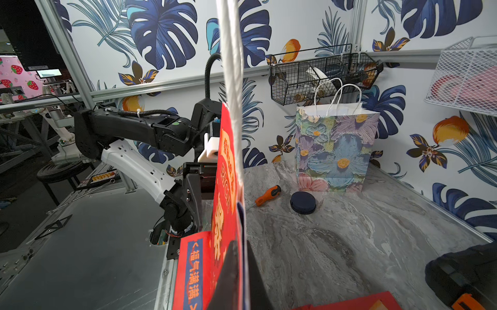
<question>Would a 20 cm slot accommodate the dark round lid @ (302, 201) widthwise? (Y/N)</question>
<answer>Y</answer>
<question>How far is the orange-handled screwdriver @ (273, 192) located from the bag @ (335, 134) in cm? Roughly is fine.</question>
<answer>approximately 27 cm</answer>
